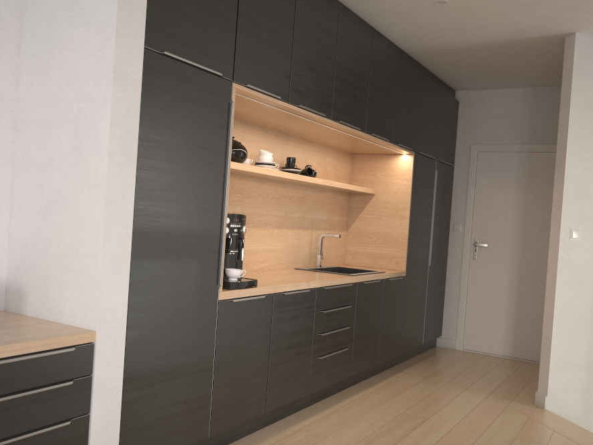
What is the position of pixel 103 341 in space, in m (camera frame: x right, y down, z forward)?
(-0.76, 0.47, 2.36)

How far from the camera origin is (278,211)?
449 cm

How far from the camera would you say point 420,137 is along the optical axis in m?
5.32

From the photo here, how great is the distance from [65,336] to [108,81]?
38.9 inches

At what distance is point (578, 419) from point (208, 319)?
118 inches

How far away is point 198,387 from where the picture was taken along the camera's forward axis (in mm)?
2886

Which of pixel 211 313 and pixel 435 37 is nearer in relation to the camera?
pixel 211 313

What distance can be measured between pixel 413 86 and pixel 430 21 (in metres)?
0.90

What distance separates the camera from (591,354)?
4.32m

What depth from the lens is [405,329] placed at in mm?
5309

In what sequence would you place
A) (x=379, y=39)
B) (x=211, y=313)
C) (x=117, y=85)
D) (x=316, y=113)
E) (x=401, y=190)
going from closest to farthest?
(x=117, y=85), (x=211, y=313), (x=316, y=113), (x=379, y=39), (x=401, y=190)

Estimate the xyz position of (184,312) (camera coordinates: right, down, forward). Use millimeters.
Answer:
(-521, 420, 2768)

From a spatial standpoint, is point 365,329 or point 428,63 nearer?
point 365,329

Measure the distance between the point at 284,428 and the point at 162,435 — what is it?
101cm

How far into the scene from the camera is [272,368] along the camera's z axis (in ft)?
11.3

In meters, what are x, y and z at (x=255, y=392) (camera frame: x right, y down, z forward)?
(-0.23, 0.95, 3.31)

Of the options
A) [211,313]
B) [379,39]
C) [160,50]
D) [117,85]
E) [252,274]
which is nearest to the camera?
[117,85]

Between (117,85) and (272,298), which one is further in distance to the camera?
(272,298)

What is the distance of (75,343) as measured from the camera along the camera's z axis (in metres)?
2.26

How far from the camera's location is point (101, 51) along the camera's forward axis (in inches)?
93.1

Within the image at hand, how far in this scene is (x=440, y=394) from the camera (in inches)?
175

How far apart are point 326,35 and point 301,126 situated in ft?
2.06

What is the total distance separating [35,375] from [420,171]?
13.0 feet
